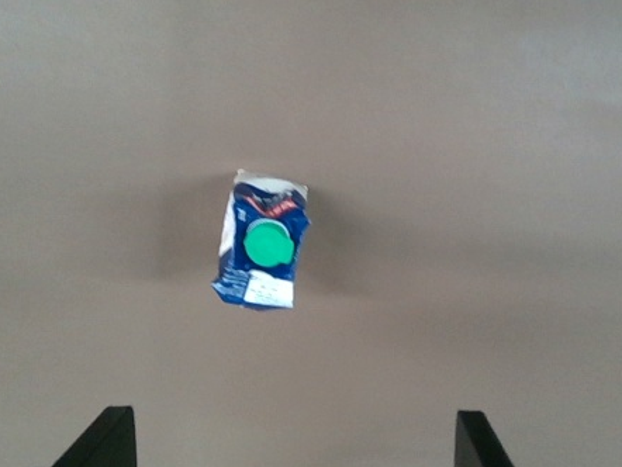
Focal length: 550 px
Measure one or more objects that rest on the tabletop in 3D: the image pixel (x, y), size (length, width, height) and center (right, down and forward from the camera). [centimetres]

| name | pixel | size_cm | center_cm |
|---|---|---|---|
| blue snack packet | [266, 222] | [8.5, 6.0, 19.6] | [-4.1, -0.9, 48.8] |

